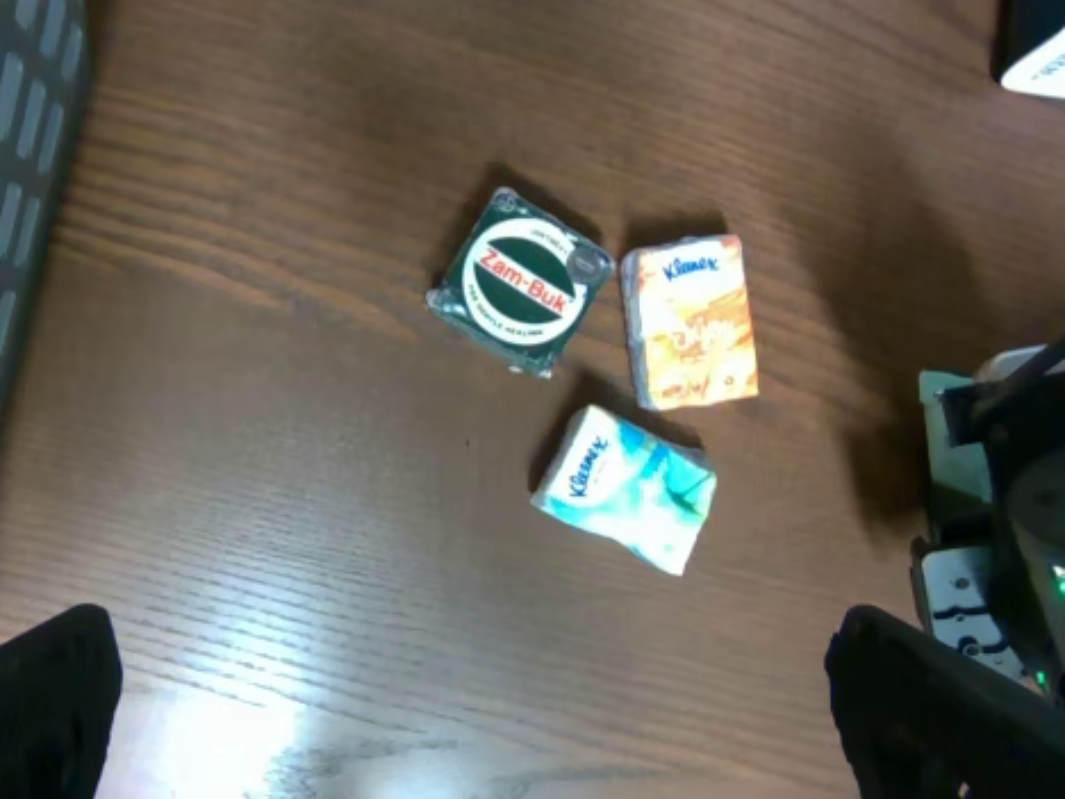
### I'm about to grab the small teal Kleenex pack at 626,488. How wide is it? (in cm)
roughly 4.8 cm

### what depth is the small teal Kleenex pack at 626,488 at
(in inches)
roughly 12.7 in

